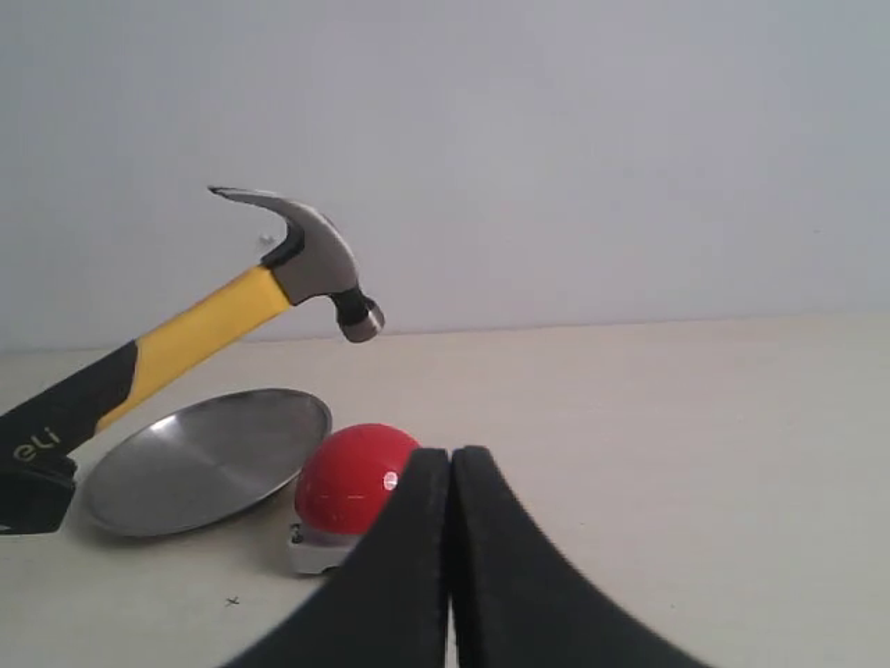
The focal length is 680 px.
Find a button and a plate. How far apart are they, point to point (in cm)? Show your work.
Button: pixel (352, 479), depth ≈ 42.2 cm
Plate: pixel (206, 459), depth ≈ 60.6 cm
Difference across the image ≈ 15.5 cm
Depth difference = 60.6 − 42.2 = 18.4 cm
Distance = √(difference across the image² + depth difference²) = √(15.5² + 18.4²) = 24.1 cm
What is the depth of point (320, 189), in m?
0.75
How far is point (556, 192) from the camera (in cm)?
67.7
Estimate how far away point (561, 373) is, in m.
0.64
